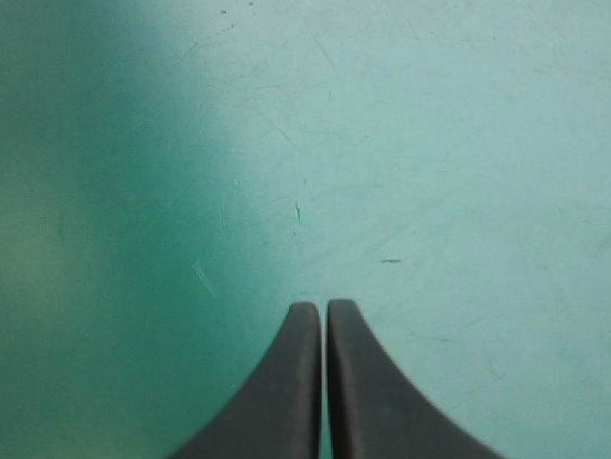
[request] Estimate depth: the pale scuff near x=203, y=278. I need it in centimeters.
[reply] Estimated at 25.5 centimeters.
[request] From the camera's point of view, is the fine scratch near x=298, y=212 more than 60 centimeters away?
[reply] Nope.
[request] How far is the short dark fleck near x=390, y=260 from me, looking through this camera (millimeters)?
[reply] Maybe 251 millimeters.
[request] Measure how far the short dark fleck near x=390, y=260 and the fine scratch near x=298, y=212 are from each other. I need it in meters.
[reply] It's about 0.050 meters.
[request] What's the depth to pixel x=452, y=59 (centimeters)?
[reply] Somewhere near 29.3 centimeters.
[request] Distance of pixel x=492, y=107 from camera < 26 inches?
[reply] Yep.
